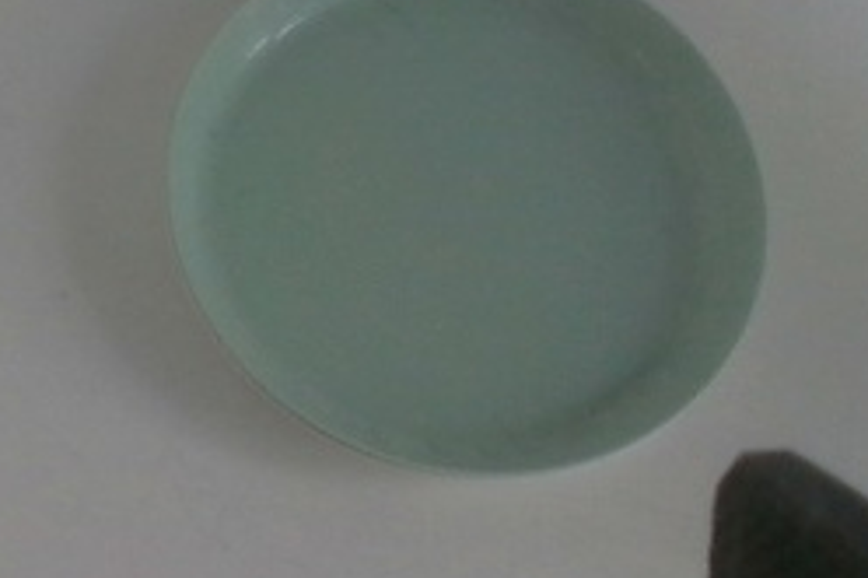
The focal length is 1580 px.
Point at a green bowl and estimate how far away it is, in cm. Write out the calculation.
Location: (463, 187)
Edge pixels: (173, 203), (761, 203)
Apparent size = 761 - 173 = 588 px
Actual size: about 18.8 cm
Distance from the camera = focal length * actual size / apparent size = 1580 * 18.8 / 588 = 50.5 cm
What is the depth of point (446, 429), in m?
0.474
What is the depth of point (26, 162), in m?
0.522
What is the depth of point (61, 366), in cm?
48.9
